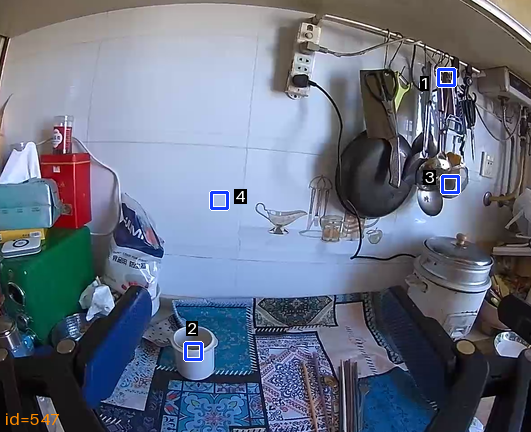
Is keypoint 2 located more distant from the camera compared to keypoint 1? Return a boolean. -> False
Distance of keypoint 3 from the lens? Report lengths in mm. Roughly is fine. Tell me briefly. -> Somewhere near 655 millimeters.
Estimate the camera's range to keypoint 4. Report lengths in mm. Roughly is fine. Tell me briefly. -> 689 millimeters.
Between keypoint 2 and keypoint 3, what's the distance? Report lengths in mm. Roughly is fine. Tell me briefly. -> Straight line: 773 millimeters.
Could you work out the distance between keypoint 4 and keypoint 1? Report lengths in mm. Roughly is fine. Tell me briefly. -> Looks like 718 millimeters.
